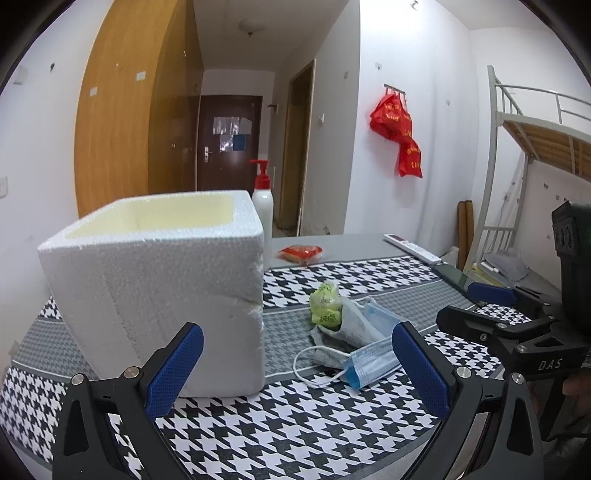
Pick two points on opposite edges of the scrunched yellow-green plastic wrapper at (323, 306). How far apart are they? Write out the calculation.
True size ≈ 4.0 cm
Edges: (310, 306), (341, 306)
Size in the image = 341 - 310 = 31 px
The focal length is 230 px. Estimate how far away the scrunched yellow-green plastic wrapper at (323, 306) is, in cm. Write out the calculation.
Distance from the camera = focal length × true size / size in the image = 230 × 4.0 / 31 = 29.7 cm
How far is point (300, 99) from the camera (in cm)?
230.8
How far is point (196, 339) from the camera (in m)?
0.10
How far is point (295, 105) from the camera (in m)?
2.35
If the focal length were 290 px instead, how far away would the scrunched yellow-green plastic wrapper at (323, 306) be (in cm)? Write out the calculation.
Distance from the camera = focal length × true size / size in the image = 290 × 4.0 / 31 = 37.4 cm
